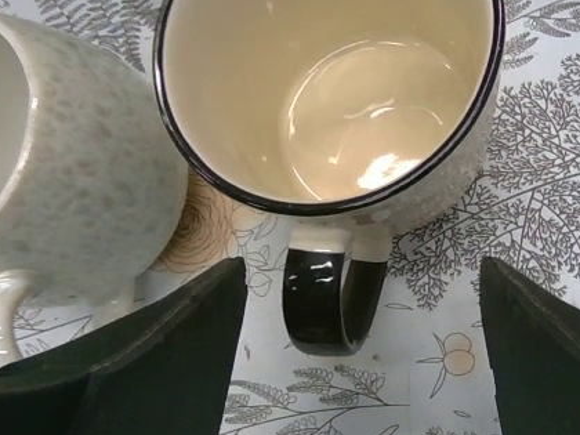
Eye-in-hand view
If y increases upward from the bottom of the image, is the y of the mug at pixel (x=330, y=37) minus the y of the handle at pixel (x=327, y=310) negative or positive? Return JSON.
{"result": "positive"}
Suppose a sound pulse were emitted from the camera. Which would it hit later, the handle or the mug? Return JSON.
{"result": "the mug"}
